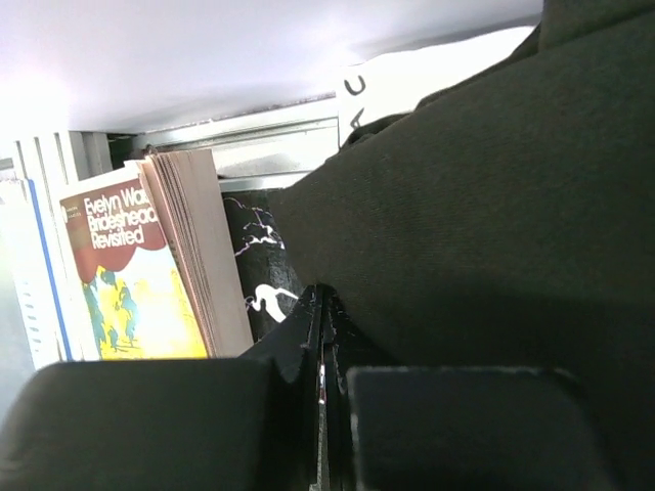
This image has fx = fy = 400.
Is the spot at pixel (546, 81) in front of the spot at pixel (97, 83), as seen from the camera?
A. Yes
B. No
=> A. Yes
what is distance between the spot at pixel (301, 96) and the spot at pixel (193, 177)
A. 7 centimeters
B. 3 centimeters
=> A. 7 centimeters
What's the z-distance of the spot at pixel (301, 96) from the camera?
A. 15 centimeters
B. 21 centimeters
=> B. 21 centimeters
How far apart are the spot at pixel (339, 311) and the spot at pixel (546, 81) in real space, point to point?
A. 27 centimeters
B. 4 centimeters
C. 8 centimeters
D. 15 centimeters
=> C. 8 centimeters
